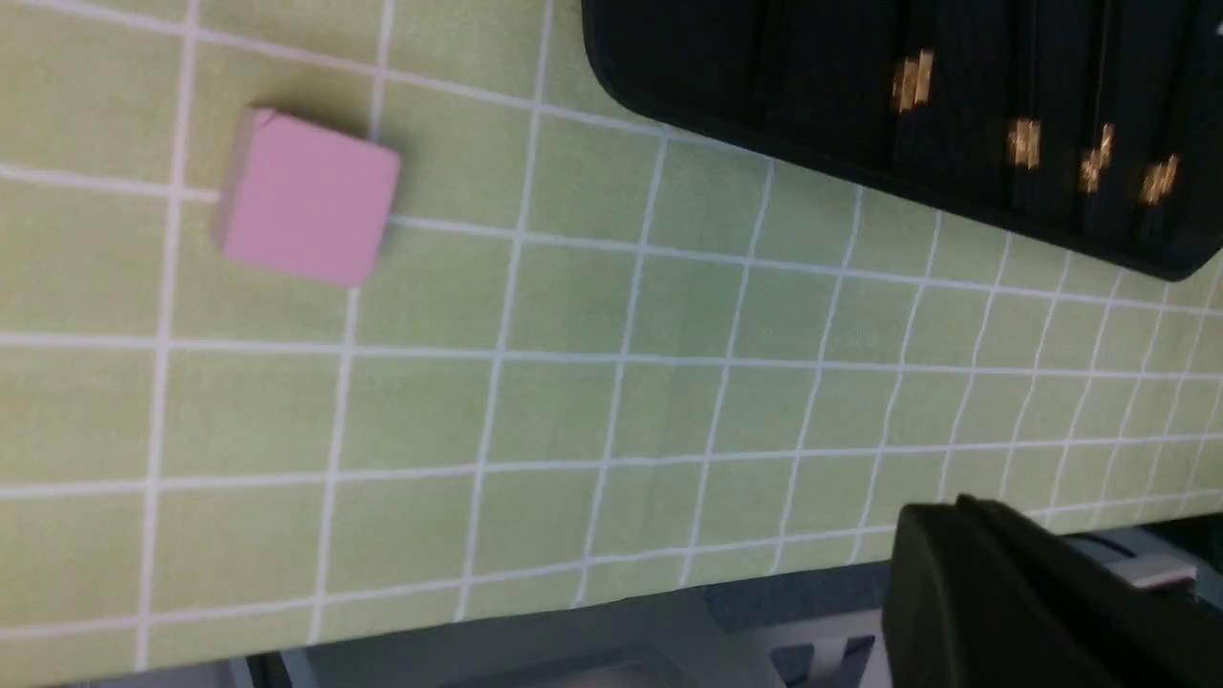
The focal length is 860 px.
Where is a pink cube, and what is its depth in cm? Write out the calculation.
Position in the image: (310, 200)
Edge pixels: (225, 174), (387, 220)
Apparent size = √((387 − 225)² + (220 − 174)²) = 168 px
Actual size ≈ 4.1 cm
Distance from the camera = focal length × actual size ÷ apparent size = 860 × 4.1 ÷ 168 = 21.0 cm
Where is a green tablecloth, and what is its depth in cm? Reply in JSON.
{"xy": [573, 410], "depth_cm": 30.5}
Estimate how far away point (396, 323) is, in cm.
26.3
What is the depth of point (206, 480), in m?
0.249
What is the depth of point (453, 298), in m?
0.270
